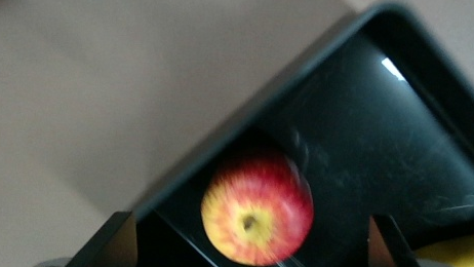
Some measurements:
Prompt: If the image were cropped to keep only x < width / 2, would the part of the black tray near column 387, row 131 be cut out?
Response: Yes.

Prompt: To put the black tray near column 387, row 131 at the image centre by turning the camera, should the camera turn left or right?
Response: Right.

